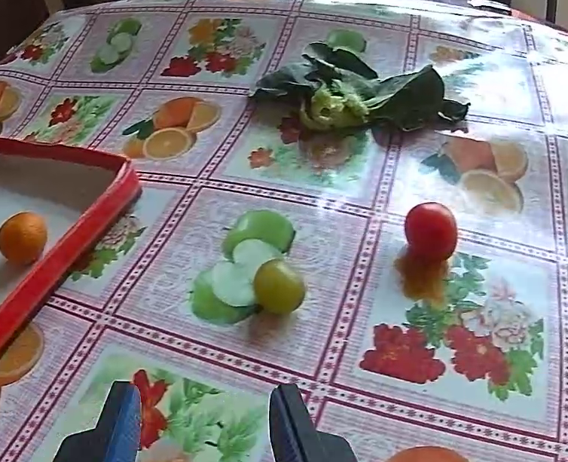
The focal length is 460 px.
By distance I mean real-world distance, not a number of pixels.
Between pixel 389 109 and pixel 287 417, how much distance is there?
11.40 inches

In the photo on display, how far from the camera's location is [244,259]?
0.877 ft

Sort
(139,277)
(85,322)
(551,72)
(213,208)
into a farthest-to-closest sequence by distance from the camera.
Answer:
(551,72), (213,208), (139,277), (85,322)

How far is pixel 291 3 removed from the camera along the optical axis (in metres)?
0.457

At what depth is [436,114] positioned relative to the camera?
336 millimetres

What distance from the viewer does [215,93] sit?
40.5 centimetres

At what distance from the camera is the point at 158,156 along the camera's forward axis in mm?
353

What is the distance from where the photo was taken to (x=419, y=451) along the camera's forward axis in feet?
0.585

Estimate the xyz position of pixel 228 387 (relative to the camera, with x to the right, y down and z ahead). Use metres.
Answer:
(-0.025, 0.073, 0.207)

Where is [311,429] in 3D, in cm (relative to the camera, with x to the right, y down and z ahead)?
(0.7, 4.4, 9.8)

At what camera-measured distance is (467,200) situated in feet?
0.959

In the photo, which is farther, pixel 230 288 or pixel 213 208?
pixel 213 208

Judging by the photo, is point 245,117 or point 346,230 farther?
point 245,117

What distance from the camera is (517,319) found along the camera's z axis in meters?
0.225

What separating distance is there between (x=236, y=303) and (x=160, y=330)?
43 millimetres

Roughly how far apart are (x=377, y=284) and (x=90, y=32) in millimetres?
455

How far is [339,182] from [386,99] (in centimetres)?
9.6

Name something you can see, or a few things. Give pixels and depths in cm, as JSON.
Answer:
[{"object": "red fruit", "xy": [431, 229], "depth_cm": 24.5}, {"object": "green fruit", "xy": [279, 286], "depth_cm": 22.5}]
